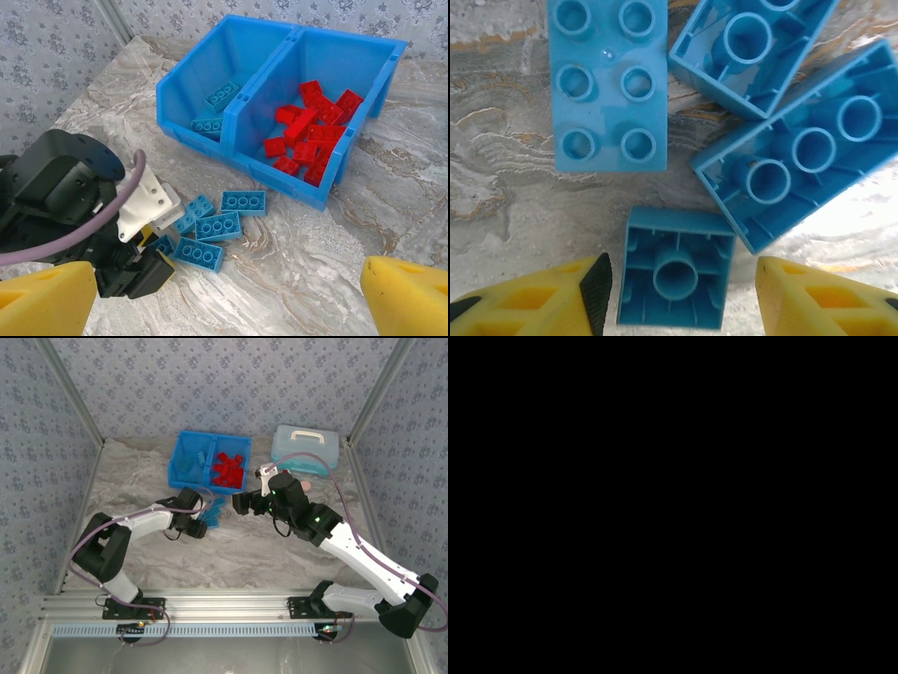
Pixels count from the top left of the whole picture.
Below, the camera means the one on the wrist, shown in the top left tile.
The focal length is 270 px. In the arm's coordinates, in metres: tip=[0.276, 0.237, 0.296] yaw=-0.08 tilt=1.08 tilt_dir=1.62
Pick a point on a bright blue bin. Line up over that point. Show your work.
Bright blue bin: at (231, 104)
Going straight down, the gripper lands at: (287, 335)
Error right in the picture ≈ -0.028 m
Error up in the picture ≈ 0.263 m
Picture right, in the arm's axes = (cos(yaw), sin(yaw)) = (cos(-0.08), sin(-0.08)) = (0.997, -0.080)
Picture up, in the arm's axes = (-sin(yaw), cos(yaw)) = (0.080, 0.997)
Move = error right × picture right + error up × picture up = -0.028 × (0.997, -0.080) + 0.263 × (0.080, 0.997) = (-0.007, 0.264) m
Target = tip + move = (0.276, 0.237) + (-0.007, 0.264) = (0.269, 0.501) m
Distance to move = √((-0.007)² + 0.264²) = 0.264 m
Lined up before moving (within 0.02 m)? 0.264 ≥ 0.02, so no
